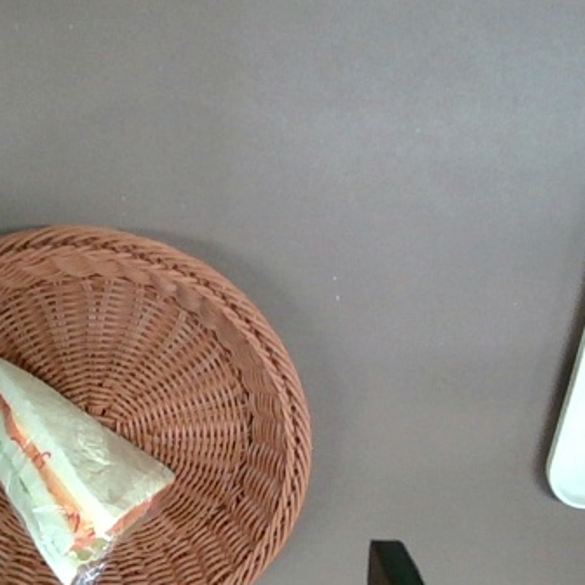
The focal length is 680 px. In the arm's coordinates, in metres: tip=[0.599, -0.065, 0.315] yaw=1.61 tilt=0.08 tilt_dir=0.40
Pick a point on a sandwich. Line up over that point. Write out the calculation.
Sandwich: pixel (63, 472)
Going straight down, the gripper lands at: (191, 306)
Gap right in the image ≈ -0.075 m
Gap up in the image ≈ -0.082 m
Image right, in the arm's axes = (cos(yaw), sin(yaw)) = (cos(1.61), sin(1.61)) = (-0.039, 0.999)
Image up, in the arm's axes = (-sin(yaw), cos(yaw)) = (-0.999, -0.039)
Move = gap right × image right + gap up × image up = -0.075 × (-0.039, 0.999) + (-0.082) × (-0.999, -0.039) = (0.085, -0.072) m
Goal = tip + move = (0.599, -0.065) + (0.085, -0.072) = (0.684, -0.137) m
Distance to move = √(0.085² + (-0.072)²) = 0.111 m
Already lined up (within 0.02 m)? 0.111 ≥ 0.02, so no
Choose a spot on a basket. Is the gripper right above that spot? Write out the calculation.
Basket: pixel (223, 375)
Going straight down, the gripper lands at: (191, 306)
Gap right in the image ≈ 0.021 m
Gap up in the image ≈ -0.052 m
Image right, in the arm's axes = (cos(yaw), sin(yaw)) = (cos(1.61), sin(1.61)) = (-0.039, 0.999)
Image up, in the arm's axes = (-sin(yaw), cos(yaw)) = (-0.999, -0.039)
Move = gap right × image right + gap up × image up = 0.021 × (-0.039, 0.999) + (-0.052) × (-0.999, -0.039) = (0.051, 0.023) m
Goal = tip + move = (0.599, -0.065) + (0.051, 0.023) = (0.650, -0.042) m
Distance to move = √(0.051² + 0.023²) = 0.056 m
Lined up (within 0.02 m)? 0.056 ≥ 0.02, so no
